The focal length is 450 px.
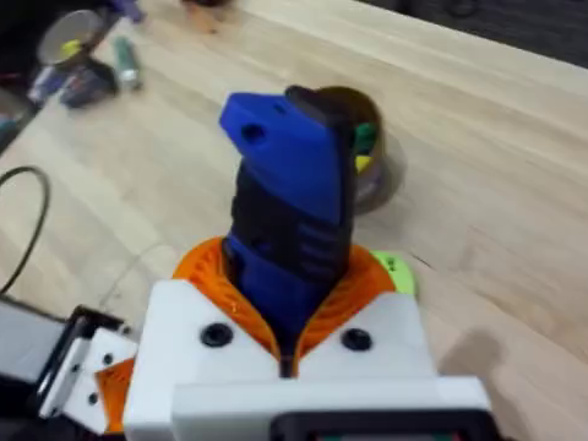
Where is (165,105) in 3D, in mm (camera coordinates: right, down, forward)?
(-227, -203, 782)

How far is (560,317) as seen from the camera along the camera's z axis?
470 millimetres

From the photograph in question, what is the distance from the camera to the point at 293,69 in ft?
2.366

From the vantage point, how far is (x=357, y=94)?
54.4 cm

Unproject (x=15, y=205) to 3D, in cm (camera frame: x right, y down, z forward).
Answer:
(-51.2, -2.8, 80.3)

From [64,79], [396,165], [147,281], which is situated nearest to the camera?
[396,165]

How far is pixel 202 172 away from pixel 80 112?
0.342 metres

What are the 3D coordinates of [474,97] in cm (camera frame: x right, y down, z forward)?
(23.8, -16.3, 59.9)

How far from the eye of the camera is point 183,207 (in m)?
0.680

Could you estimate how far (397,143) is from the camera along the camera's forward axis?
0.609 m

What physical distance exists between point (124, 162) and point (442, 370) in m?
0.587

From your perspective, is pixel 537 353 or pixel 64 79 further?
pixel 64 79

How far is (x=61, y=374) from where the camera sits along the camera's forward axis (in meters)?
0.400

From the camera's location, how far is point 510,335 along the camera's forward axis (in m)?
0.478

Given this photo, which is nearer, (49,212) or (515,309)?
(515,309)

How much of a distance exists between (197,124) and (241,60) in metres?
0.139

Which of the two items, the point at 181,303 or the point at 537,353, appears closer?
the point at 181,303

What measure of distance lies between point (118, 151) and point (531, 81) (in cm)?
64.4

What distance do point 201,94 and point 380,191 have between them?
1.216ft

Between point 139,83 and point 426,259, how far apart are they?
2.020 ft

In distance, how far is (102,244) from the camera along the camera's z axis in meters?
0.702

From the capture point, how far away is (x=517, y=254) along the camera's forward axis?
507 millimetres

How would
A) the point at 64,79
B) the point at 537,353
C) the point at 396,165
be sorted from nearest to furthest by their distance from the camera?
the point at 537,353, the point at 396,165, the point at 64,79
